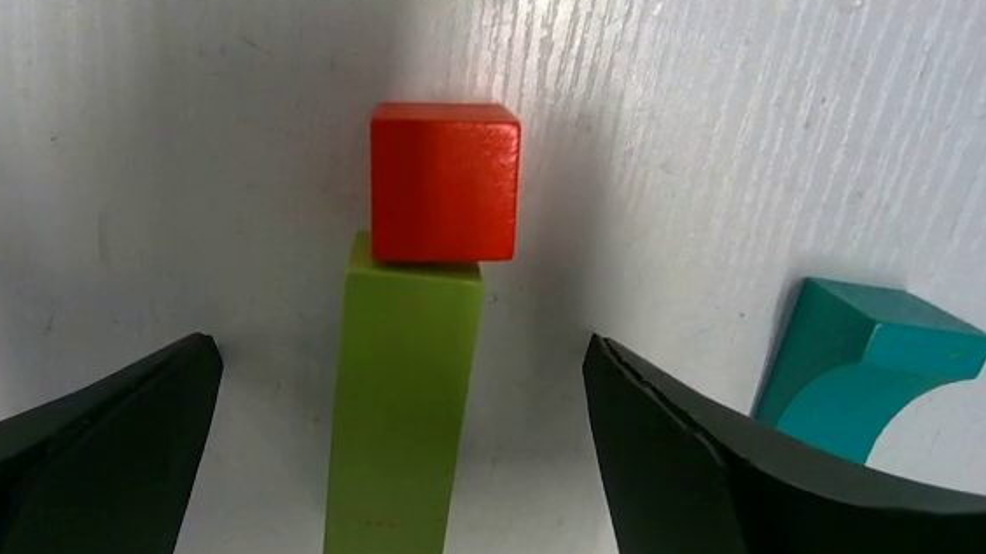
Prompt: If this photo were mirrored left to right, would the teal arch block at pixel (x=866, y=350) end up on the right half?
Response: no

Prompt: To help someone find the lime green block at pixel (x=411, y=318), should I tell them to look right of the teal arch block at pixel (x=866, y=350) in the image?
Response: no

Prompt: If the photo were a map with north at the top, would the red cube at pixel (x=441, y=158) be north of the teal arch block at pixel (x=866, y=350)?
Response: yes

